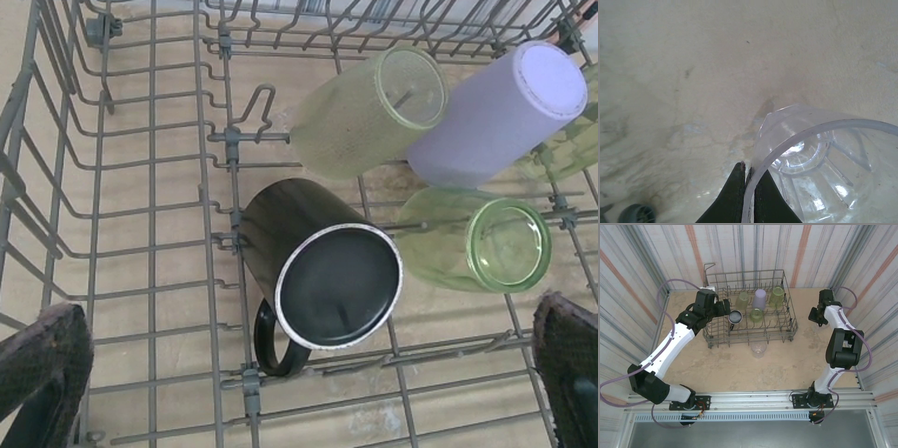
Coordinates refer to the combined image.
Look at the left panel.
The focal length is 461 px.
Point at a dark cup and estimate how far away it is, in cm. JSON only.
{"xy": [326, 274], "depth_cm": 26.1}
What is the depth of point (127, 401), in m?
0.311
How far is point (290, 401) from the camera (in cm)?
33.5
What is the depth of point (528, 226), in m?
0.308
